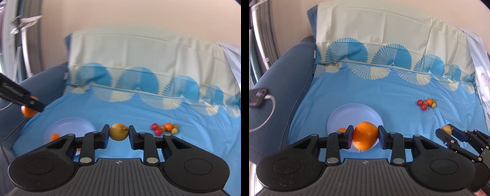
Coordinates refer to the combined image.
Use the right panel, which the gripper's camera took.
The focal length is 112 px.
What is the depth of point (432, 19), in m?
0.49
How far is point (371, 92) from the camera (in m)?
0.53
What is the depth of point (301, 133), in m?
0.34
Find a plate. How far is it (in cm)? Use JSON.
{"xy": [345, 111], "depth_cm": 42.4}
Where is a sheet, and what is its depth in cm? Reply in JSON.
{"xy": [392, 93], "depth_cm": 53.7}
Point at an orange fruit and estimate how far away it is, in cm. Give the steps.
Pixel: (365, 135)
Edges: (364, 150), (366, 121)
Apparent size = √((366 - 364)² + (150 - 121)²) = 29 px
Real size ≈ 3.6 cm
Depth = focal length · real size / apparent size = 112 · 3.6 / 29 = 13.9 cm
